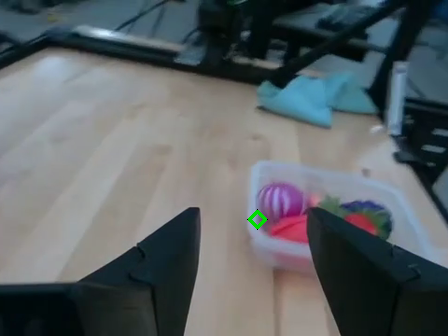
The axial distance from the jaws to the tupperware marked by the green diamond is 14.5 centimetres.
